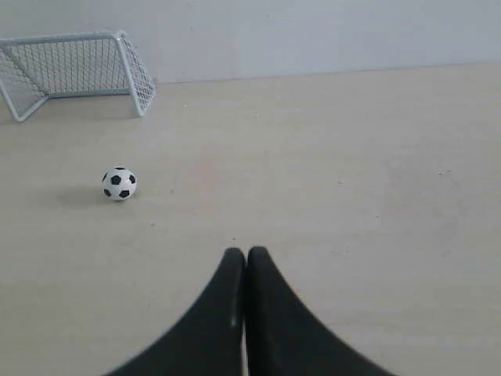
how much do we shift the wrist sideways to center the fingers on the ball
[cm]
13.1 centimeters left.
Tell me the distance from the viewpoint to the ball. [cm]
40.3 centimeters.
